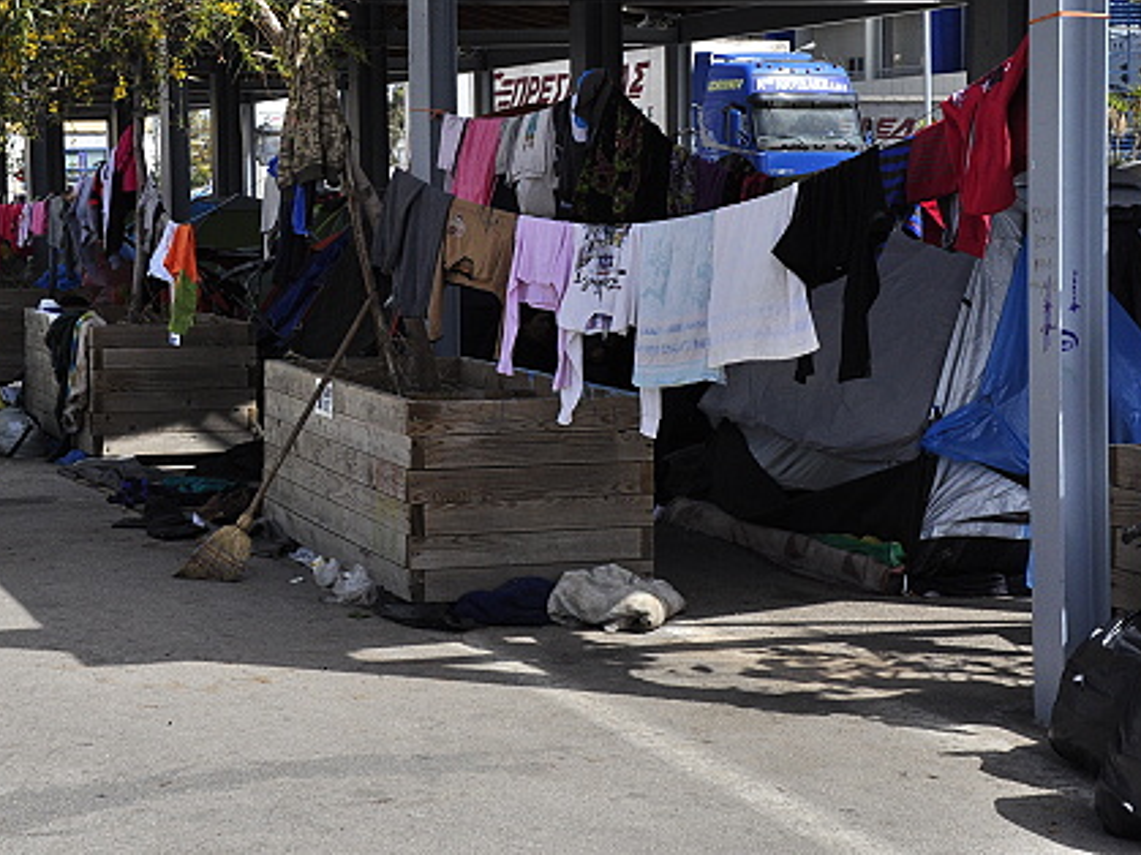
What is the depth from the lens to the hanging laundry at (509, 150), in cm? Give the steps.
Edges: (513, 116), (502, 176)
True span across the view ≈ 32.5 cm
Span in pixels = √((513 - 502)² + (176 - 116)²) = 61 px
Focal length ≈ 1970 px
Distance = focal length × true span / span in pixels = 1970 × 32.5 / 61 = 1049.6 cm
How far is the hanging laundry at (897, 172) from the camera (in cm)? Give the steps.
Edges: (905, 139), (906, 214)
True span across the view ≈ 29.1 cm
Span in pixels = √((906 - 905)² + (214 - 139)²) = 75 px
Distance = focal length × true span / span in pixels = 1970 × 29.1 / 75 = 764.4 cm
